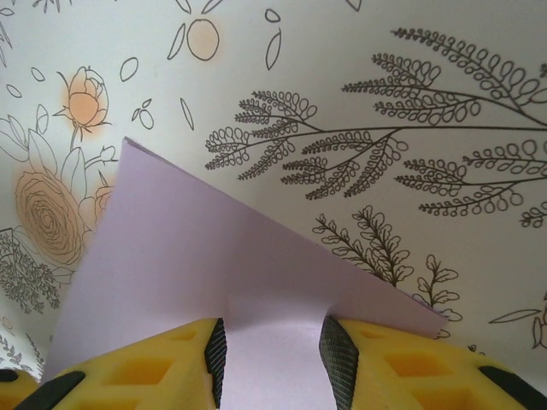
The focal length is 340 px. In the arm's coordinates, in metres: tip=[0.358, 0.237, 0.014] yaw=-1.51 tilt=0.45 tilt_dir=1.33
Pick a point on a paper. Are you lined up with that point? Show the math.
Paper: at (183, 254)
Where the gripper would land: (285, 324)
Offset right in the picture ≈ -0.034 m
Offset up in the picture ≈ 0.016 m
Picture right, in the arm's axes = (cos(yaw), sin(yaw)) = (cos(-1.51), sin(-1.51)) = (0.061, -0.998)
Picture up, in the arm's axes = (-sin(yaw), cos(yaw)) = (0.998, 0.061)
Move = offset right * picture right + offset up * picture up = -0.034 * (0.061, -0.998) + 0.016 * (0.998, 0.061) = (0.014, 0.035) m
New position = tip + move = (0.358, 0.237) + (0.014, 0.035) = (0.372, 0.272) m
Distance to move = sqrt(0.014^2 + 0.035^2) = 0.038 m
Lined up (within 0.02 m)? 0.038 >= 0.02, so no
